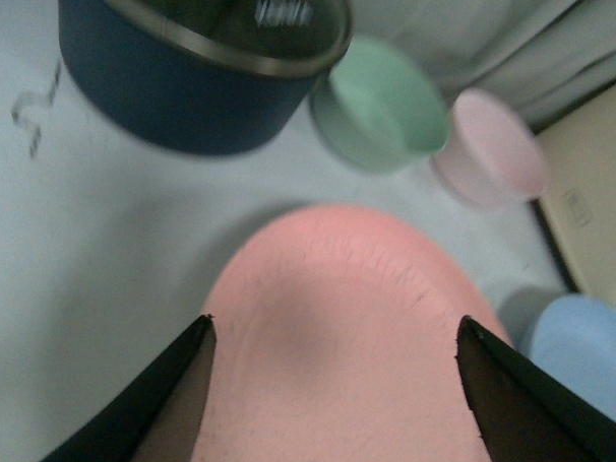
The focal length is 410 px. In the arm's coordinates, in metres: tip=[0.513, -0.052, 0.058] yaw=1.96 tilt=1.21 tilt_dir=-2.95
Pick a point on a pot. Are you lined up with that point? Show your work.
Pot: pixel (194, 75)
Going straight down, the gripper lands at: (185, 414)
Gap right in the picture ≈ -0.042 m, after correcting for the viewing angle (in raw pixels, the point is right of the landing spot)
Gap up in the picture ≈ 0.130 m
Picture right, in the arm's axes = (cos(yaw), sin(yaw)) = (cos(1.96), sin(1.96)) = (-0.379, 0.925)
Picture up, in the arm's axes = (-sin(yaw), cos(yaw)) = (-0.925, -0.379)
Move = gap right × picture right + gap up × picture up = -0.042 × (-0.379, 0.925) + 0.130 × (-0.925, -0.379) = (-0.104, -0.088) m
Goal = tip + move = (0.513, -0.052) + (-0.104, -0.088) = (0.409, -0.140) m
Distance to move = √((-0.104)² + (-0.088)²) = 0.136 m
Lined up (within 0.02 m)? 0.136 ≥ 0.02, so no
